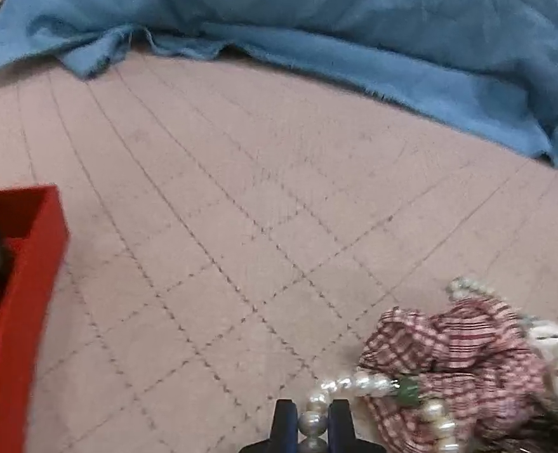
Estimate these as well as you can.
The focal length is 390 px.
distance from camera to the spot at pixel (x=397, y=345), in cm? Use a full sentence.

In camera coordinates, the spot at pixel (x=397, y=345) has a depth of 15.2 cm.

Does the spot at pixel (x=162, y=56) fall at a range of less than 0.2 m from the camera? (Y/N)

N

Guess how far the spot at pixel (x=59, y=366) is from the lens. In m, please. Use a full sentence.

The depth of the spot at pixel (x=59, y=366) is 0.141 m.

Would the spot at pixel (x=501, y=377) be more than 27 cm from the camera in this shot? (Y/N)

N

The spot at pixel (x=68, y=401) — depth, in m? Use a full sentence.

In camera coordinates, the spot at pixel (x=68, y=401) has a depth of 0.131 m.

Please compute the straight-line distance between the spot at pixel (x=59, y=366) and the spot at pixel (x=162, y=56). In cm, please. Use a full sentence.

Taking depth into account, the spot at pixel (x=59, y=366) and the spot at pixel (x=162, y=56) are 34.6 cm apart.

